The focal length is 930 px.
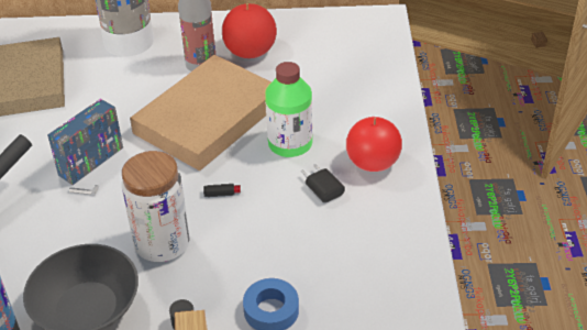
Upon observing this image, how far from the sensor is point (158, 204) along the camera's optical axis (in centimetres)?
101.0

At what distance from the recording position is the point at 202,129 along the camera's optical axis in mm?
1203

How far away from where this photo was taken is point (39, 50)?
4.416 feet

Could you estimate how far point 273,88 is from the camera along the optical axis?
1153mm

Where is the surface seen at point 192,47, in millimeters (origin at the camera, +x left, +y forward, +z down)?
(142, 1309, -166)

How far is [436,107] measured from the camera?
2597 millimetres

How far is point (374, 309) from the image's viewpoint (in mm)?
1025

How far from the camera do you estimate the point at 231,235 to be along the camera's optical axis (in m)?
1.108

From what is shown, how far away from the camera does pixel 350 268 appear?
3.502 feet

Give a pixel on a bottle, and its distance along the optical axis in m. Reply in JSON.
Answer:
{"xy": [289, 112], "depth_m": 1.153}

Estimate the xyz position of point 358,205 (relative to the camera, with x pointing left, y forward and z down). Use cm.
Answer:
(-8.0, 114.0, 4.9)
